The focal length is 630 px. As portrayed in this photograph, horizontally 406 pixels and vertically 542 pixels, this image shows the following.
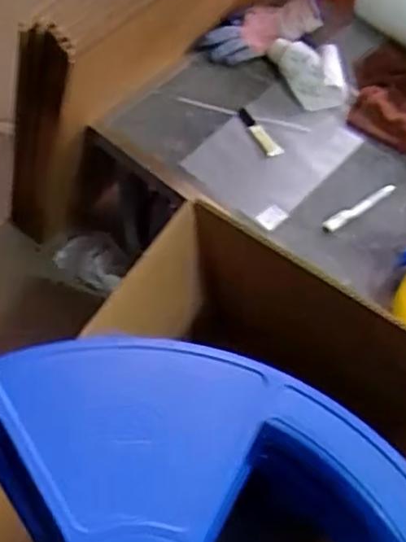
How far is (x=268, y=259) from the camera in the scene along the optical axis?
26.06 inches

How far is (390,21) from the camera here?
101.4 centimetres

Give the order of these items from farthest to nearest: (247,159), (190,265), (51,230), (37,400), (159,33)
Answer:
(51,230), (247,159), (159,33), (190,265), (37,400)

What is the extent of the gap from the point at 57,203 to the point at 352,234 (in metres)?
0.556

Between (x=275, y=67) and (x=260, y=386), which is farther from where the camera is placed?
(x=275, y=67)

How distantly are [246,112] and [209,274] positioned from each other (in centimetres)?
40.9

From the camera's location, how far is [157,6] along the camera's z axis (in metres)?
0.817

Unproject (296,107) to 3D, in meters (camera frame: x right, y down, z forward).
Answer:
(0.143, -0.249, 0.991)

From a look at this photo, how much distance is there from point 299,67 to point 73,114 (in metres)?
0.346

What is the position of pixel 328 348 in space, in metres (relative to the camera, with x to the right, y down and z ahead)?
(0.145, 0.091, 0.726)

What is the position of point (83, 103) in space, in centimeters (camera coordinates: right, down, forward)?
(-17.3, -24.0, 93.2)

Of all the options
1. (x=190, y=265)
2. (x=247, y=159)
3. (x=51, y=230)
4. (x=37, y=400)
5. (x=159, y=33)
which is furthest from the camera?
(x=51, y=230)

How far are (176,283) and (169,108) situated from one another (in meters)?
0.412

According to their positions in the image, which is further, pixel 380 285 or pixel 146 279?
pixel 380 285

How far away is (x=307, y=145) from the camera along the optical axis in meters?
0.982

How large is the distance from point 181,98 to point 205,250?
1.398 feet

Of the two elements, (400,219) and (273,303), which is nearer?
(273,303)

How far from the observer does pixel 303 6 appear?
3.485ft

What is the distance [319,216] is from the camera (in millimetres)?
929

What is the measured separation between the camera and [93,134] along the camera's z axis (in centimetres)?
104.7

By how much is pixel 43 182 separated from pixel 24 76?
9.30 inches

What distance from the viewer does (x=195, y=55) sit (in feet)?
3.550

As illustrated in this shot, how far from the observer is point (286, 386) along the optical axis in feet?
1.149
